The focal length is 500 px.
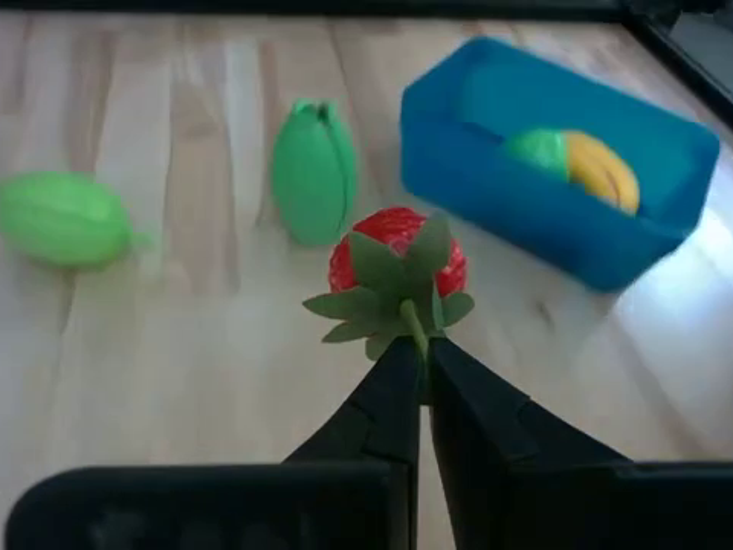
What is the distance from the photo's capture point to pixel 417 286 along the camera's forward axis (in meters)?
0.115

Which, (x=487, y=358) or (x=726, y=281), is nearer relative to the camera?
(x=487, y=358)

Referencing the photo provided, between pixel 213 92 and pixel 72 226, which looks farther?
pixel 213 92

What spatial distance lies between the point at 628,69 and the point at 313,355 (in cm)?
46.3

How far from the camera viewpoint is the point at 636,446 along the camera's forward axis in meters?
0.247

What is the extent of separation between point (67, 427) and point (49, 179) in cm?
12.5

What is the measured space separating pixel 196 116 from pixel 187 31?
0.431ft

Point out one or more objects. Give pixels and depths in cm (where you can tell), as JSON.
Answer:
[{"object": "yellow banana", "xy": [602, 168], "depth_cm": 33.5}, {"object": "bright blue rectangular plastic tupperware", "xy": [558, 168]}, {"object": "small red toy strawberry", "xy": [397, 263], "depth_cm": 11.5}]

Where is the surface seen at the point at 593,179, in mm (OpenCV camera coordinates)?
(156, -66, 334)

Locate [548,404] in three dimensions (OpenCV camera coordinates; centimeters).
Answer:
(9.6, 6.8, 25.8)

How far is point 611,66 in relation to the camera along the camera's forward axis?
1.655 feet

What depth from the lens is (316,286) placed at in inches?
11.45

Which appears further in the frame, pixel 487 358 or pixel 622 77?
pixel 622 77

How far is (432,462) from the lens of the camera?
0.232 m

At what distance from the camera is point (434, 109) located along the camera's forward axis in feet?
1.172

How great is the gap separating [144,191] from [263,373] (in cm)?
15.5

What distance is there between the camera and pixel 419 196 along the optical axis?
34.5cm

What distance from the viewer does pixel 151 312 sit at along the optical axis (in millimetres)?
269
